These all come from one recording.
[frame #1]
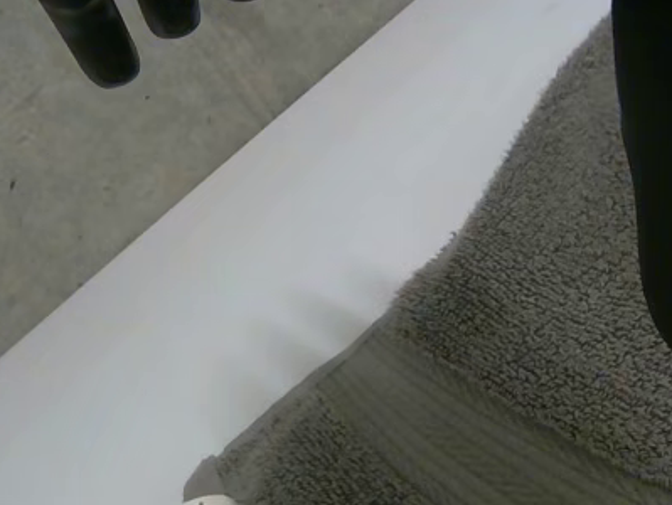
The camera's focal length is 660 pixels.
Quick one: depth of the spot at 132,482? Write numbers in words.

Thirty centimetres

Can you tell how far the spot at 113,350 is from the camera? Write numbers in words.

Forty-three centimetres

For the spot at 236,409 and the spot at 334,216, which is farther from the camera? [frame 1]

The spot at 334,216

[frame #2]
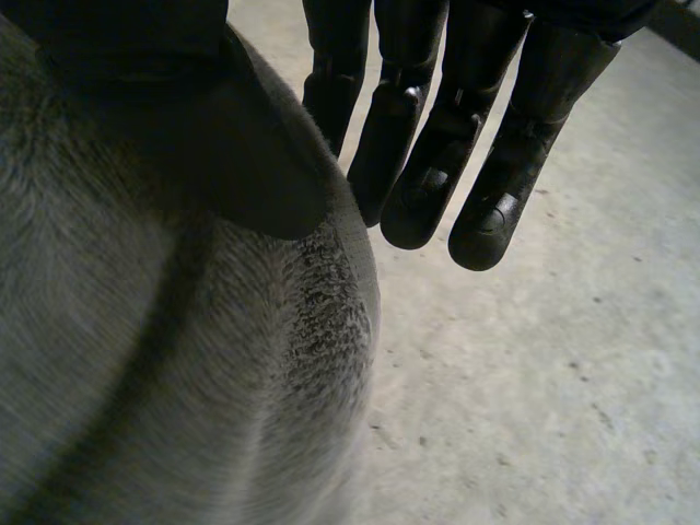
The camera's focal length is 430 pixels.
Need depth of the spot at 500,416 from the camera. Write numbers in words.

Fifty-five centimetres

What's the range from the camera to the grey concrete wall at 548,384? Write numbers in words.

Fifty-nine centimetres

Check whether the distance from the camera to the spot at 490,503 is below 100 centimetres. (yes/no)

Yes

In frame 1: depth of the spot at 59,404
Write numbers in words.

Forty-two centimetres

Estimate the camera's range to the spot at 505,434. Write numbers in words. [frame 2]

Fifty-four centimetres

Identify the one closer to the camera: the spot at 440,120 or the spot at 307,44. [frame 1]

The spot at 440,120

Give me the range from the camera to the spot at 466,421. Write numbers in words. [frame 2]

Fifty-four centimetres

